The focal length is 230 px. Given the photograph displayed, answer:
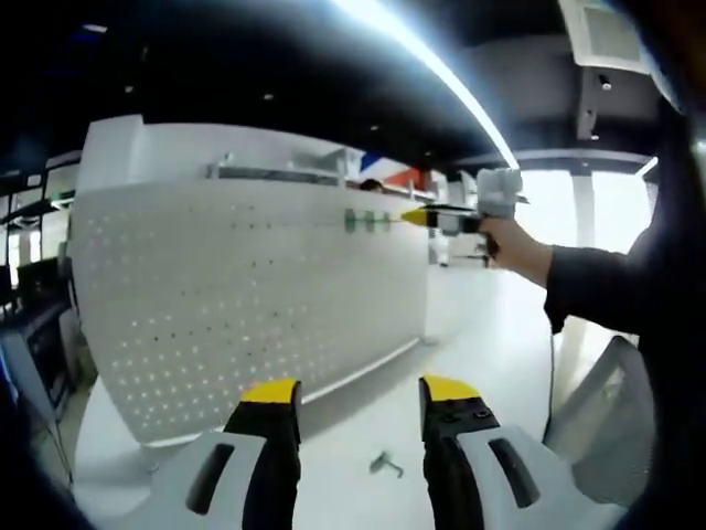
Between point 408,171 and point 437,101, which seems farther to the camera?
point 408,171

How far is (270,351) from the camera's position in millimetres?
324

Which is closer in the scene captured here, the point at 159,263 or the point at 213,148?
the point at 159,263

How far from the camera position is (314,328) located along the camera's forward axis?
1.240ft

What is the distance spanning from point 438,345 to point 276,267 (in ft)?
1.530

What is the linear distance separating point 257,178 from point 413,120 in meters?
2.381

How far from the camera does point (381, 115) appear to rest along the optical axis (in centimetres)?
276.6

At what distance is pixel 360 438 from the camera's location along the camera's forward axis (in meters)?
0.282

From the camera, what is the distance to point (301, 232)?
1.134 ft

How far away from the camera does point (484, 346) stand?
20.92 inches

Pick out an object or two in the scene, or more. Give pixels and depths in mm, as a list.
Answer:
- white table [487, 342]: 548 mm
- upright white pegboard [243, 298]: 291 mm
- small metal hook [384, 464]: 229 mm

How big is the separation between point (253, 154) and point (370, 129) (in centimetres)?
175.7

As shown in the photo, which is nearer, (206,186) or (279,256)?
(206,186)

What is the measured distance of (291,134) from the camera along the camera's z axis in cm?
276.8

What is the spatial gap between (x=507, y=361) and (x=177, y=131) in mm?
3270

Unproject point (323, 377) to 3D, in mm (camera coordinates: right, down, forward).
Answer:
(-60, 196, 398)

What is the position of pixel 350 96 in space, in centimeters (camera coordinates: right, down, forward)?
(-7.7, -211.9, 229.9)

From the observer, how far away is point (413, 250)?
553 mm
